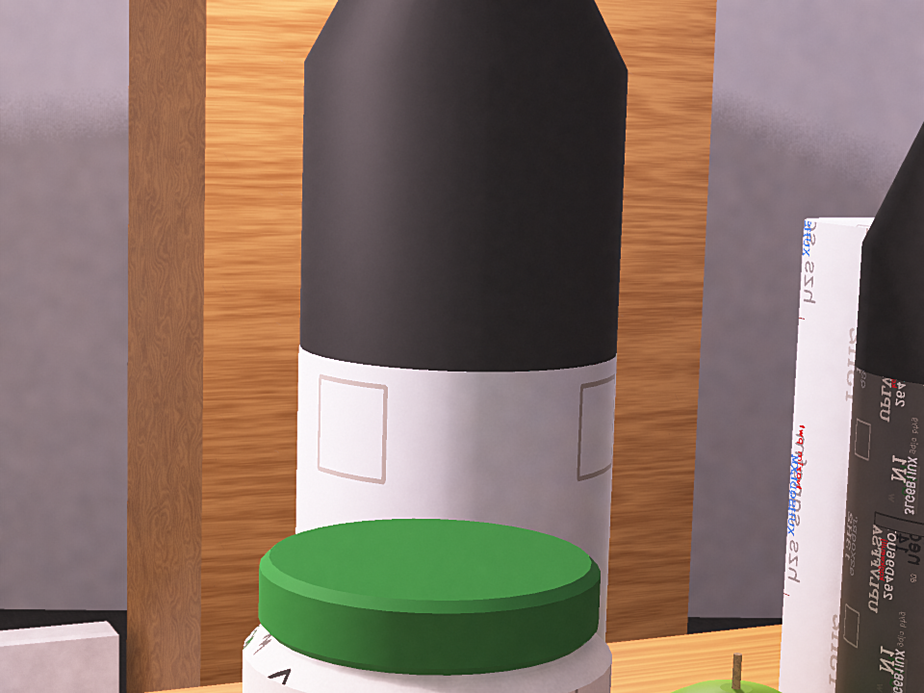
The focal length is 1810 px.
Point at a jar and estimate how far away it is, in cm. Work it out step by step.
Position in the image: (426, 611)
Edges: (259, 605), (599, 605)
Span in pixels = 599 - 259 = 340 px
Physical span ≈ 7.0 cm
Depth = focal length × physical span / span in pixels = 1810 × 7.0 / 340 = 37.3 cm
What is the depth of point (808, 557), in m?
0.632
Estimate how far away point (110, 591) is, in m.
3.416
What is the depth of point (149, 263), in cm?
212.6
